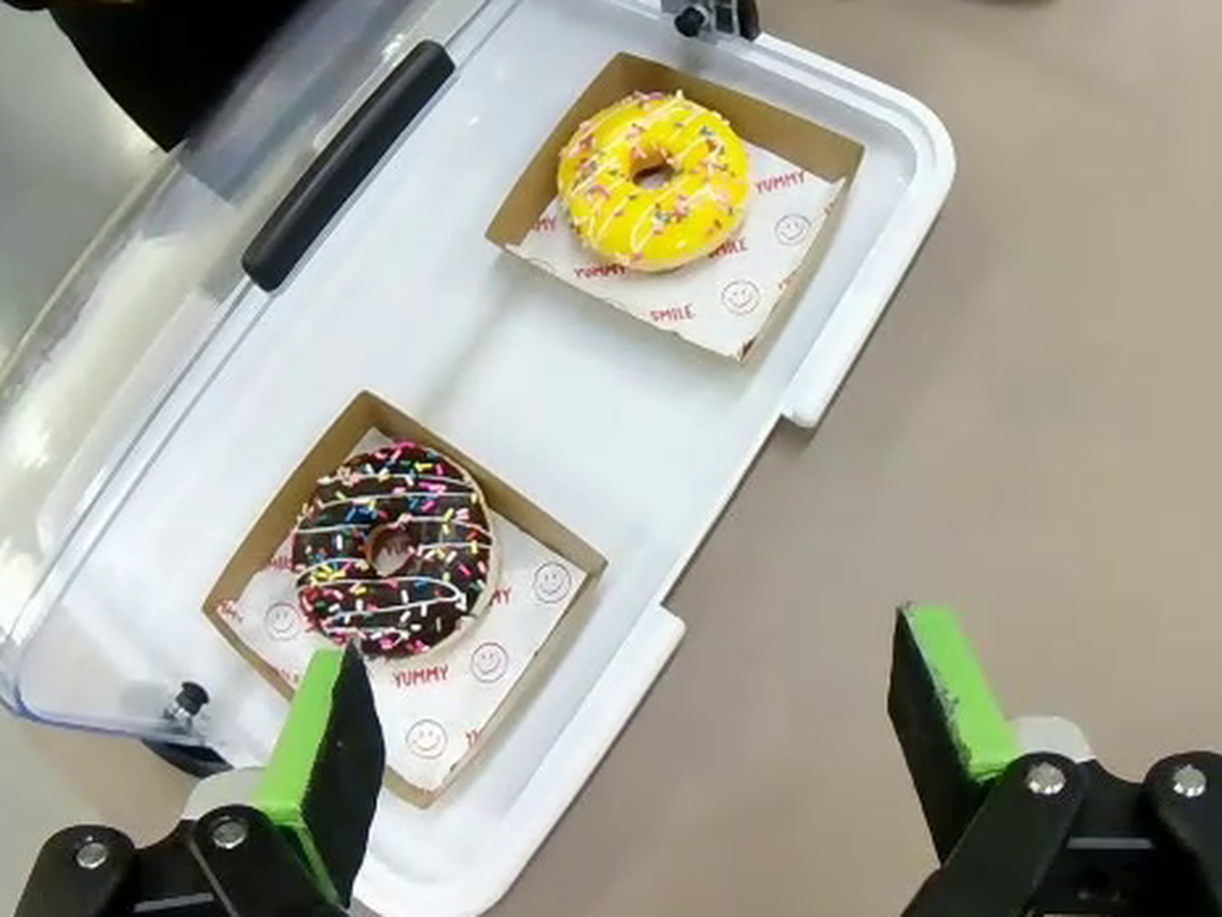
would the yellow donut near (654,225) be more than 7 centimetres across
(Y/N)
Y
